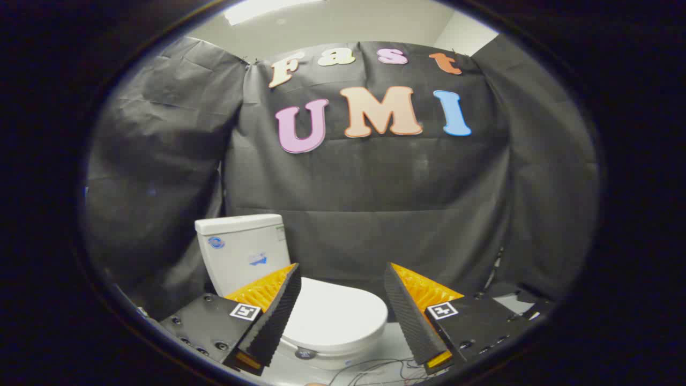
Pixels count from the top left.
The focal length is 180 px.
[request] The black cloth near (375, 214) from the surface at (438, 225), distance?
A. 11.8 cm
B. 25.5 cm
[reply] B. 25.5 cm
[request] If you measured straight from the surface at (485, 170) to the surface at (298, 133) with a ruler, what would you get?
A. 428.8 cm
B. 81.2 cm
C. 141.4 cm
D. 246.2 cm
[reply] B. 81.2 cm
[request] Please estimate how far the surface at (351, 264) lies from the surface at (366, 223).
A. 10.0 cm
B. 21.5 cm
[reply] B. 21.5 cm
